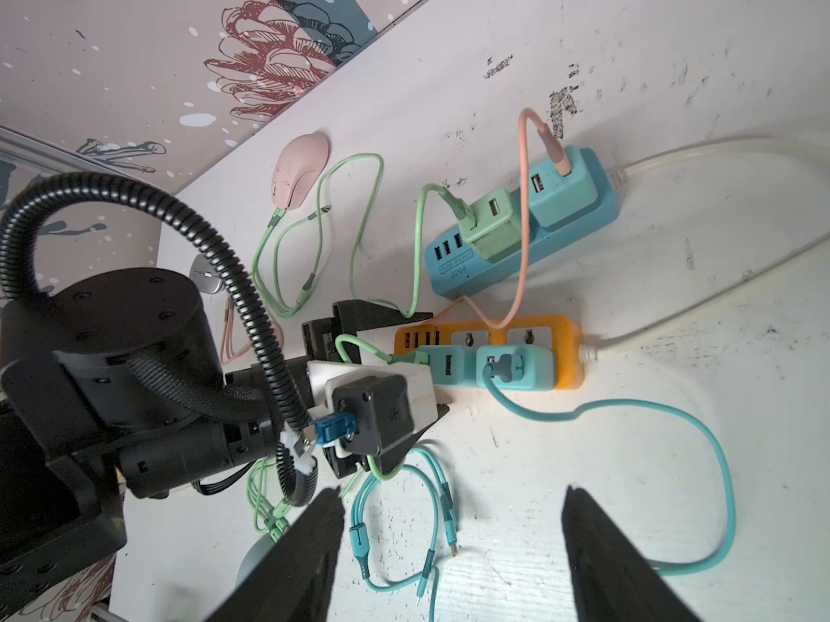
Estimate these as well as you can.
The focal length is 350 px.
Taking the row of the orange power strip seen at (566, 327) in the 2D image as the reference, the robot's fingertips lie below it.
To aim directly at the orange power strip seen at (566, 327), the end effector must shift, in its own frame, down.
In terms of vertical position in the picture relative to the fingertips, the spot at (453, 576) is further down.
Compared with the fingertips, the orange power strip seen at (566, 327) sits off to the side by 0.074 meters to the right.
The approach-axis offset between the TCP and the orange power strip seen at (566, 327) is 0.141 meters.
